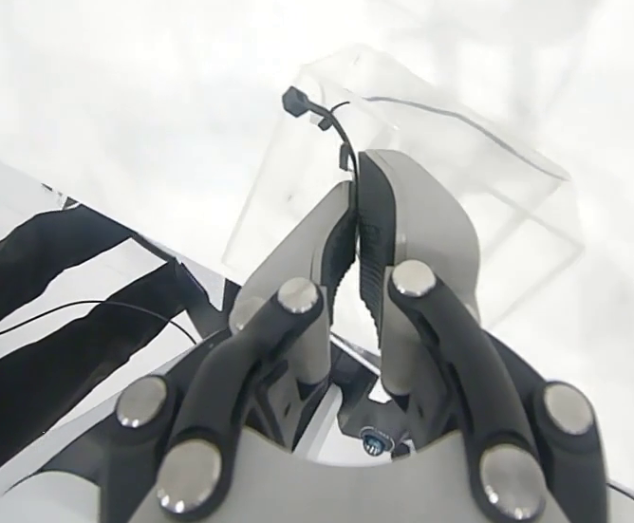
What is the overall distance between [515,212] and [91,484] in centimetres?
36.5

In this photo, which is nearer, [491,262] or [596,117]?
[596,117]

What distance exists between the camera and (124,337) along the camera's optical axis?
93.1 centimetres

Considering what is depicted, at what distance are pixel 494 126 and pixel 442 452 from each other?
0.360 feet

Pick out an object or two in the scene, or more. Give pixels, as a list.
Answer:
- thin black plastic zip tie (295, 103)
- clear plastic box (525, 200)

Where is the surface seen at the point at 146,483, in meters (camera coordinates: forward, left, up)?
(0.072, 0.024, -0.031)

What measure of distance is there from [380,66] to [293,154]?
0.184ft

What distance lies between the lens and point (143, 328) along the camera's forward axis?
0.97 metres

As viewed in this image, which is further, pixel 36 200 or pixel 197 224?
pixel 36 200

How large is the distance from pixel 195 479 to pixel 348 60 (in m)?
0.13

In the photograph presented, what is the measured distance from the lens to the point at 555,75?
118 millimetres

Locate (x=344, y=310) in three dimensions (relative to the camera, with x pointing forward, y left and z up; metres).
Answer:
(0.222, -0.015, -0.022)

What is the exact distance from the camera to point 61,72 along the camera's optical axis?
0.711ft

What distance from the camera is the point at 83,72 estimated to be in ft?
0.69

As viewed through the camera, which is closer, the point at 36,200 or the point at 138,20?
the point at 138,20

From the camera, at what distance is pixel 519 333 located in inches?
7.17

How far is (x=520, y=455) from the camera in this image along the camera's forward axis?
62 millimetres

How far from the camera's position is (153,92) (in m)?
0.20
